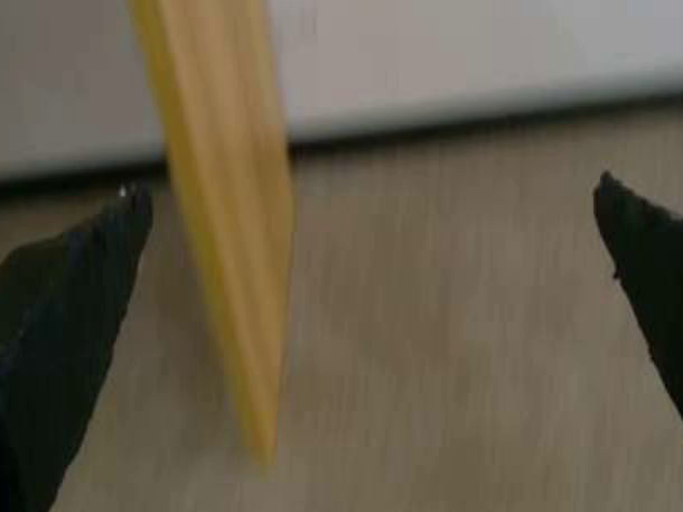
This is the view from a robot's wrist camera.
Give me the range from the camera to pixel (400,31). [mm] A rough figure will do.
Roughly 846 mm.
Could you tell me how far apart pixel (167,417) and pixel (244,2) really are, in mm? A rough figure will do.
Approximately 391 mm.
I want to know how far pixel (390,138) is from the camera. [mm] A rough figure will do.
It's about 966 mm away.
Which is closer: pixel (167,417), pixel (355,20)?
pixel (167,417)
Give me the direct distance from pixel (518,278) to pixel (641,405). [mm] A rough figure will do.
Roughly 189 mm in a straight line.
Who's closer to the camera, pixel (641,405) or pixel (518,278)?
The nearer one is pixel (641,405).
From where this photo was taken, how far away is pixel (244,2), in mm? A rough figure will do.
Somewhere near 653 mm.
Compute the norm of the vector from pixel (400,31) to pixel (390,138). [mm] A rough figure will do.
Roughly 161 mm in a straight line.
